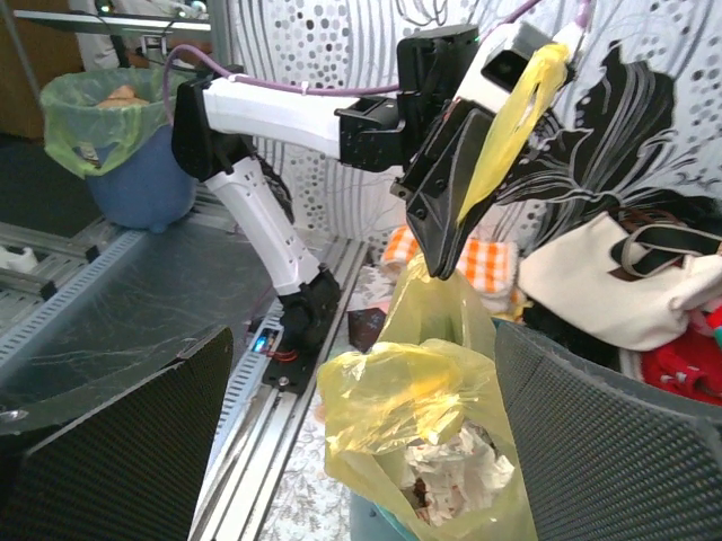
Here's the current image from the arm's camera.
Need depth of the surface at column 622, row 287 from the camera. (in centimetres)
It's roughly 72.2cm from the lens.
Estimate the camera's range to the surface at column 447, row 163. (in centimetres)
The depth is 33.5cm.
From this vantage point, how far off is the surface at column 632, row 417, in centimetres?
The camera is 7.2cm from the surface at column 632, row 417.
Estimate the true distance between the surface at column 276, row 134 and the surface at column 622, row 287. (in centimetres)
Roughly 60.3cm in a straight line.
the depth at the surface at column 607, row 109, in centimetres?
That's 71.7cm.
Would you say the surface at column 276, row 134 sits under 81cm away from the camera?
Yes.
